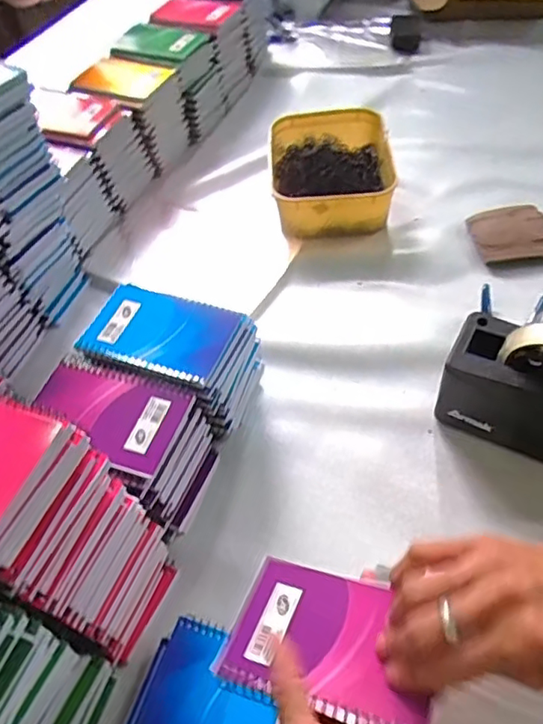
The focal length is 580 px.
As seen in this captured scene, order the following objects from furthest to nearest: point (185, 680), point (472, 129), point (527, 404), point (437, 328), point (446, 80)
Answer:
point (446, 80)
point (472, 129)
point (437, 328)
point (527, 404)
point (185, 680)

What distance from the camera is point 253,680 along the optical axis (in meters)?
0.343

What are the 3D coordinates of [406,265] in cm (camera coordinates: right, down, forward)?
(17.0, -12.1, 73.1)

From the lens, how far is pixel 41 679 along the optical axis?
351mm

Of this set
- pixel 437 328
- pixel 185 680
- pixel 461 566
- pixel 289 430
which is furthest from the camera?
pixel 437 328

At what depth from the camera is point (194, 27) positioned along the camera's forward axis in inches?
37.04

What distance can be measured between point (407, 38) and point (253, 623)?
107.4 centimetres

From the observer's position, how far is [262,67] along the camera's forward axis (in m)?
1.086

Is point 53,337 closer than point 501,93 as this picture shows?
Yes

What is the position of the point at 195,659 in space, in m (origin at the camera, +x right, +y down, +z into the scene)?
(-0.058, 0.226, 0.442)

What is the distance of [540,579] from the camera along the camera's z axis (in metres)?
0.286

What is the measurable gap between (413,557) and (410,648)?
0.147 ft

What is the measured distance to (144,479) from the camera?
45.0 centimetres

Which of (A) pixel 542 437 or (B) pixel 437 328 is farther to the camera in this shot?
(B) pixel 437 328

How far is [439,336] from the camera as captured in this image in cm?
65.6

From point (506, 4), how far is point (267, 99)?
469 mm

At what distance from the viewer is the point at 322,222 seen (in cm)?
75.8

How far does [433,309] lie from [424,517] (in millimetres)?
255

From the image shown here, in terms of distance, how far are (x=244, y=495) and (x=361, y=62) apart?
0.896m

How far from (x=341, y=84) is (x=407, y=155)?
262mm

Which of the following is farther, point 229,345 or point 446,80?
point 446,80

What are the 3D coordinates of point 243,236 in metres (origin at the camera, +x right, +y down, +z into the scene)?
(-0.042, -0.186, 0.862)

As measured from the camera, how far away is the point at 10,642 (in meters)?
0.318
